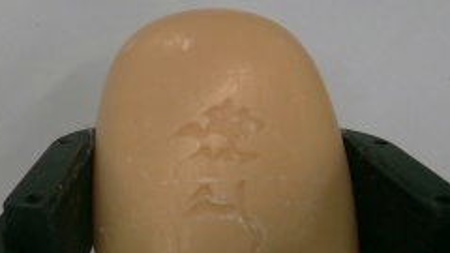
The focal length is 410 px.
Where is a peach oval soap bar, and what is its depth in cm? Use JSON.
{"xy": [225, 225], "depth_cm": 7.3}
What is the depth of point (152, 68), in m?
0.087
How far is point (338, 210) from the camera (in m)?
0.080
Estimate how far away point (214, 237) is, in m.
0.072
